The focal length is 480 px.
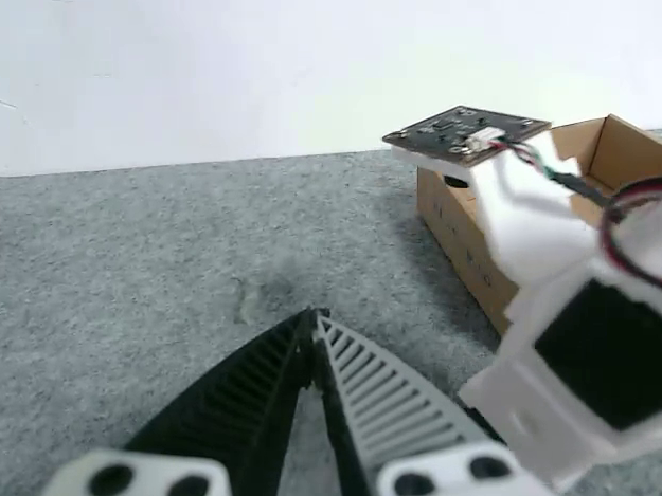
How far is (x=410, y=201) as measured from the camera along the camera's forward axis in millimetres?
379

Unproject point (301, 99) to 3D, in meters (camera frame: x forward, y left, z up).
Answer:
(0.434, 0.027, 0.135)

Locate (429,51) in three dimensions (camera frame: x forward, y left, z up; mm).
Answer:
(406, -83, 167)

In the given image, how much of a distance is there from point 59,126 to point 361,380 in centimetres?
46.5

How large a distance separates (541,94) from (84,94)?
1.350 ft

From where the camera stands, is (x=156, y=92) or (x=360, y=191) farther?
(x=156, y=92)

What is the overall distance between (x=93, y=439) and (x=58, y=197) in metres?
0.278

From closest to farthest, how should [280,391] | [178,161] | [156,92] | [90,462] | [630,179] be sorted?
[90,462], [280,391], [630,179], [156,92], [178,161]

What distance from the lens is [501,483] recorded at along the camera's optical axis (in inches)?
2.83

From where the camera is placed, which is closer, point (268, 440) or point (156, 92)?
point (268, 440)

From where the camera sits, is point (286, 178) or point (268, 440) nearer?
point (268, 440)

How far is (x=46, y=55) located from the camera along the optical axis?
0.417 m

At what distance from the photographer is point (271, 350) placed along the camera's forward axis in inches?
4.49

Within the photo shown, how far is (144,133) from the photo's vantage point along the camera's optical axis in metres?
0.460

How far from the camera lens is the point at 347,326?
279mm

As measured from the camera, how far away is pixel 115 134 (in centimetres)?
46.2

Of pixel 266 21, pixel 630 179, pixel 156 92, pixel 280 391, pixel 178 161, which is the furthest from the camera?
pixel 178 161

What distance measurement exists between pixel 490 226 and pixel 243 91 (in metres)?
0.346

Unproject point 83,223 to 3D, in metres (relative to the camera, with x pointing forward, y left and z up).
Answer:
(0.398, 0.205, 0.020)

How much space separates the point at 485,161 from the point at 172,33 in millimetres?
359

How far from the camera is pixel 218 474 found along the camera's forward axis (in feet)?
0.239

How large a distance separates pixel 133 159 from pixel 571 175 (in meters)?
0.432

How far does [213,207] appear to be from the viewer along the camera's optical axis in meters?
0.399
